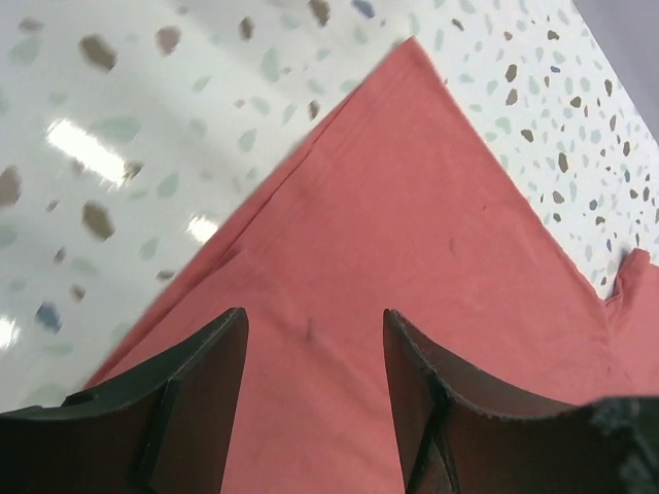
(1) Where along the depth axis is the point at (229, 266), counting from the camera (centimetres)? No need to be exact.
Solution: Around 25 centimetres.
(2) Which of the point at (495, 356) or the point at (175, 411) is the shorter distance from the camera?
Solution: The point at (175, 411) is the nearer one.
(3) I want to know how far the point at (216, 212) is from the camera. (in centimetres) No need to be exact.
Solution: Maybe 25 centimetres.
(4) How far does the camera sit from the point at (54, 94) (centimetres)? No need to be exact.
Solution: Around 21 centimetres.
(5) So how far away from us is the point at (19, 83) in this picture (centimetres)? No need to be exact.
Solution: 20 centimetres or so.
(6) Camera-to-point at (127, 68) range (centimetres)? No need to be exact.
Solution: Its depth is about 22 centimetres.
